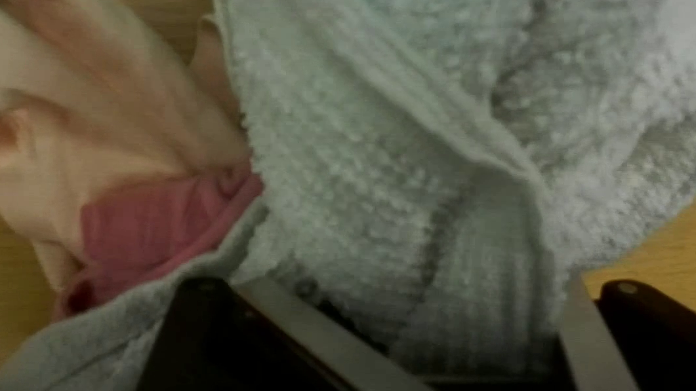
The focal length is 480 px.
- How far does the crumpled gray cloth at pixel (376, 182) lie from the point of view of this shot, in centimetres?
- 10.3 centimetres
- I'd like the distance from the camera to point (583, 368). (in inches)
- 3.6 inches
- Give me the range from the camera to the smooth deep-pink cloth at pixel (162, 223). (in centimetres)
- 14.4 centimetres
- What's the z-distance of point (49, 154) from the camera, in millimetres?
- 144 millimetres
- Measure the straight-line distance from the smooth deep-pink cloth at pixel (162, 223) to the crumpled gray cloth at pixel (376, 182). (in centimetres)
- 7.5 centimetres
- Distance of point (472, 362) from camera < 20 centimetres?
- yes
